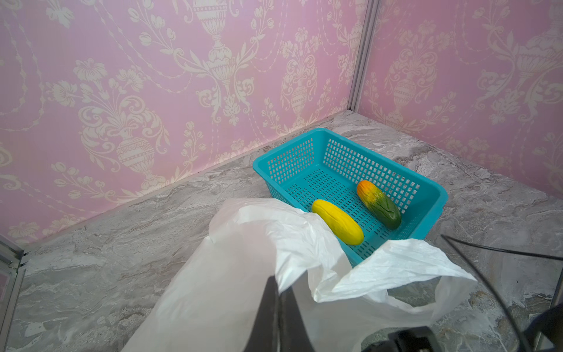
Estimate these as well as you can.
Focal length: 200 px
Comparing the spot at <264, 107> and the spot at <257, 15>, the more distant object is the spot at <264, 107>.
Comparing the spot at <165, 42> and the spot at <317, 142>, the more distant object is the spot at <317, 142>.
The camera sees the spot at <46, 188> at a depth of 45.3 cm.
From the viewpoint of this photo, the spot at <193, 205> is 53.3 cm away.
